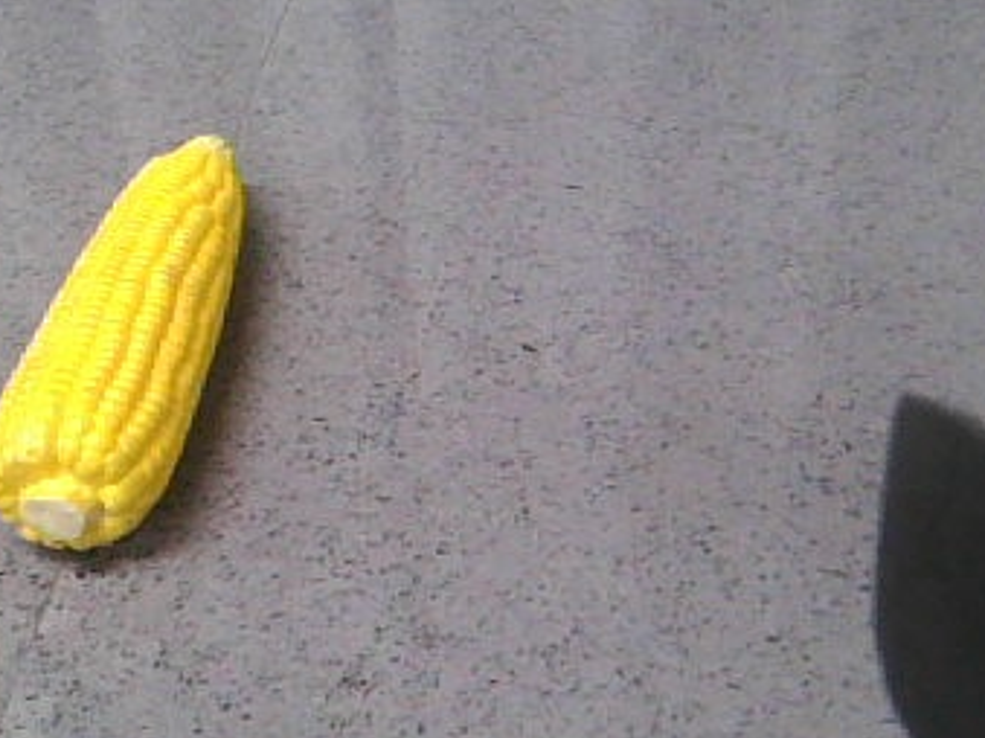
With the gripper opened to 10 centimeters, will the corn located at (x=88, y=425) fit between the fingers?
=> yes
